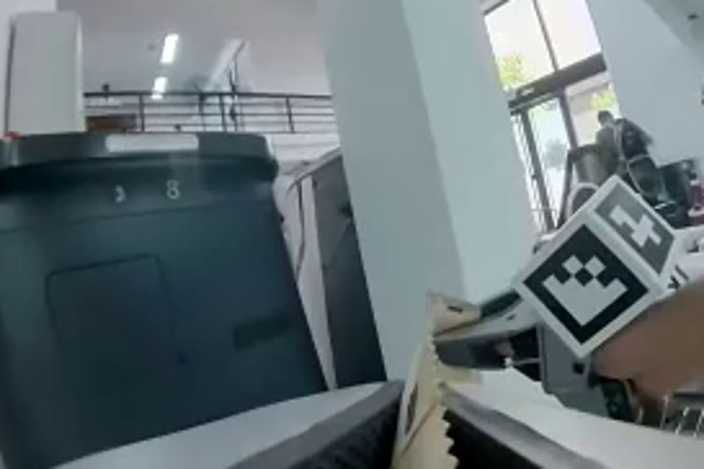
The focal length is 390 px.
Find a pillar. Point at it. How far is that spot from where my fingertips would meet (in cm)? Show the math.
Where the fingertips would meet: pixel (432, 370), depth ≈ 11.0 cm
Pillar: pixel (393, 50), depth ≈ 56.2 cm
Ahead = object depth − fingertip depth = 56.2 − 11.0 = 45.2 cm
Right of the fingertips ≈ -2.7 cm
Down from the fingertips ≈ -26.5 cm
Straight-line distance = √(ahead² + right² + down²) = √(45.2² + (-2.7)² + (-26.5)²) = 52.5 cm
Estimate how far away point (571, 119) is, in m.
5.717
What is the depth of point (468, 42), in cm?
61.6
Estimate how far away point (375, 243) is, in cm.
65.6
